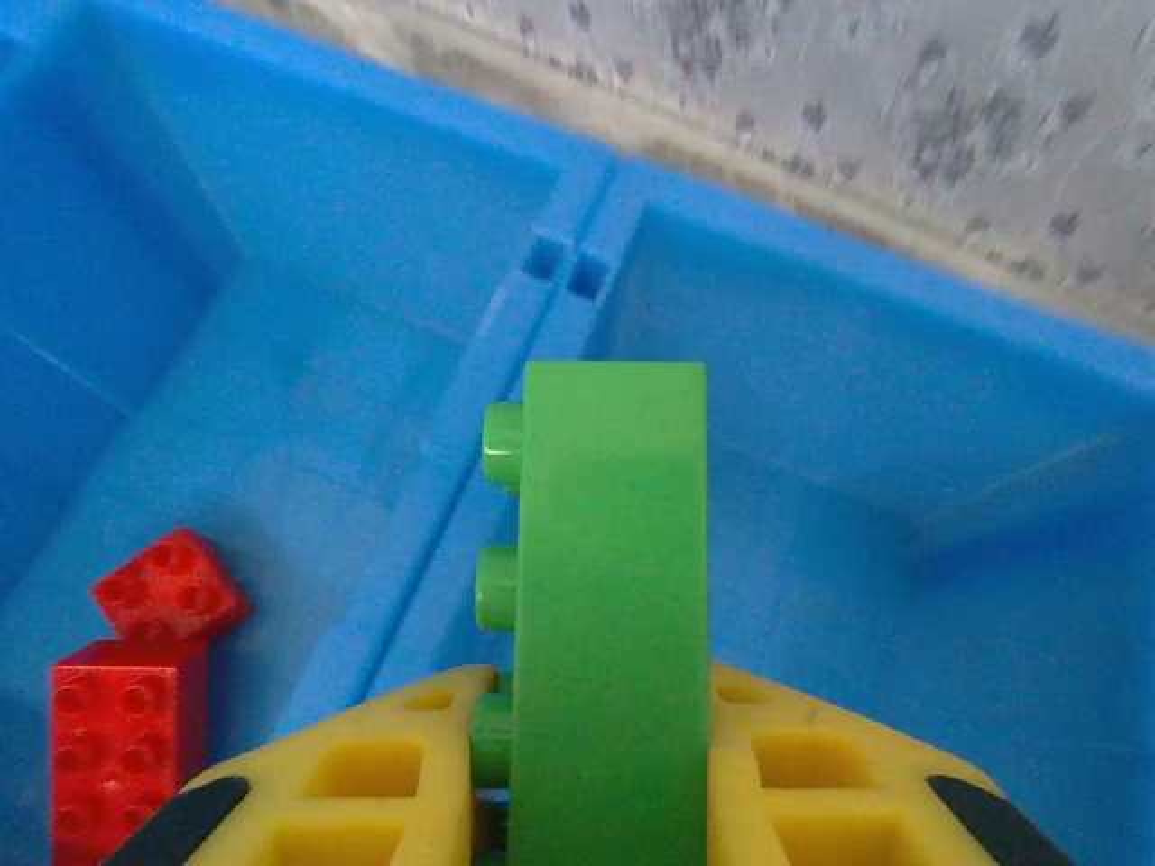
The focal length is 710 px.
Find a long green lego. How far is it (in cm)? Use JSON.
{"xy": [600, 590], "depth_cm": 7.1}
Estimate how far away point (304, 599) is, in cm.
23.3
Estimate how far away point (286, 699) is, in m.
0.222
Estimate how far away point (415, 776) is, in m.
0.068
